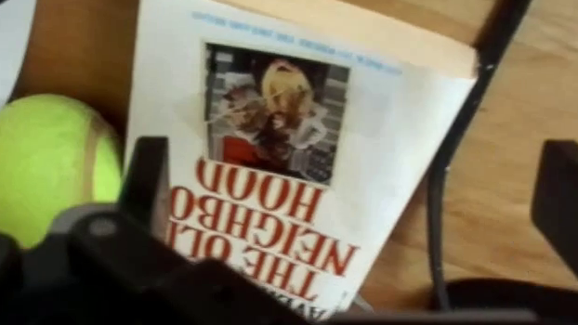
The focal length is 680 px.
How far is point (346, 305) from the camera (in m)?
0.286
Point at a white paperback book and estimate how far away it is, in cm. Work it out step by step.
Pixel: (301, 93)
Edge pixels: (135, 54), (412, 193)
Size in pixels = √((412 - 135)² + (193 - 54)²) = 310 px
Actual size ≈ 10.6 cm
Depth = focal length · actual size / size in pixels = 680 · 10.6 / 310 = 23.3 cm
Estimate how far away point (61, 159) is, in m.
0.253
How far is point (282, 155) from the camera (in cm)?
24.3
